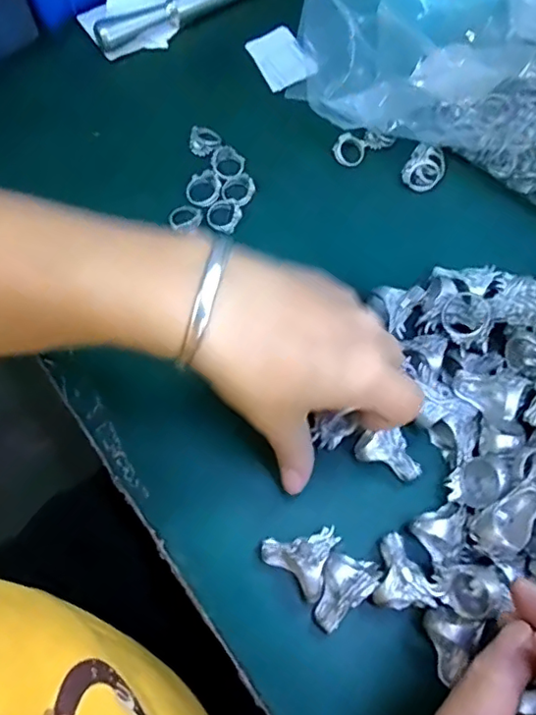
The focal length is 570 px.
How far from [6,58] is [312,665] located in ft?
1.48

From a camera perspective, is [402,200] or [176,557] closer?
[176,557]

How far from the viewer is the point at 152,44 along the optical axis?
1.405ft

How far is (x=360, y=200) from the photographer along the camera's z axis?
0.39 meters

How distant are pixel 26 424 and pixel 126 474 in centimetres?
82.3

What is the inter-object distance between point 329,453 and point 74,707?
17.4 centimetres

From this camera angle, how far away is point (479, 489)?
305 millimetres

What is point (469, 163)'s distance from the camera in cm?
38.8

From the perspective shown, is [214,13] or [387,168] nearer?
[387,168]

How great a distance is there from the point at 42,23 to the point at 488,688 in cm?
48.9

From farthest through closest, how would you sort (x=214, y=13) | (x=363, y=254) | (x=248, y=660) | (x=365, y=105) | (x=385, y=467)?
(x=214, y=13) → (x=363, y=254) → (x=365, y=105) → (x=385, y=467) → (x=248, y=660)

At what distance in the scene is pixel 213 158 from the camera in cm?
38.8

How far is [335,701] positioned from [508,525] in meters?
0.12

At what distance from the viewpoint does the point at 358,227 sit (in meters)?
0.39

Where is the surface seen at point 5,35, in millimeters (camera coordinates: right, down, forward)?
(-188, -230, 407)

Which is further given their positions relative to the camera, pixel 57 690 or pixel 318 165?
pixel 318 165

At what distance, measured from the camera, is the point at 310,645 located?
0.938 feet

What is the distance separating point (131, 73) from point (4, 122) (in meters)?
0.10

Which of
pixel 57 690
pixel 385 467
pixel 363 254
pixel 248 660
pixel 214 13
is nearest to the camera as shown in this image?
pixel 57 690

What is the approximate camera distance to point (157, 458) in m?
0.32

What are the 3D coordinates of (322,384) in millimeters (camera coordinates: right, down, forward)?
(22, 11, 234)

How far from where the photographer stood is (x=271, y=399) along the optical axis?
0.24 meters

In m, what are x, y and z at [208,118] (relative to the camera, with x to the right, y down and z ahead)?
(-0.043, -0.172, 0.409)
